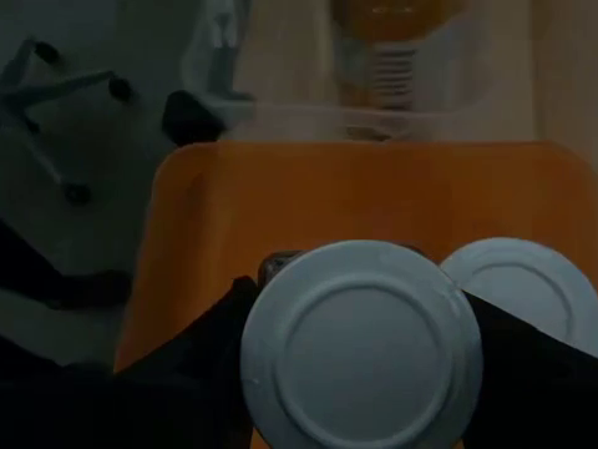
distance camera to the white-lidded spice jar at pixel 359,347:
75 mm.
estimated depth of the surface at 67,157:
1312 mm.
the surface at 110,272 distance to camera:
1125 mm.
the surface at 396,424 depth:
72 mm.
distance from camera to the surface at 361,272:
77 mm.
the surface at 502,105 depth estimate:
233 mm.
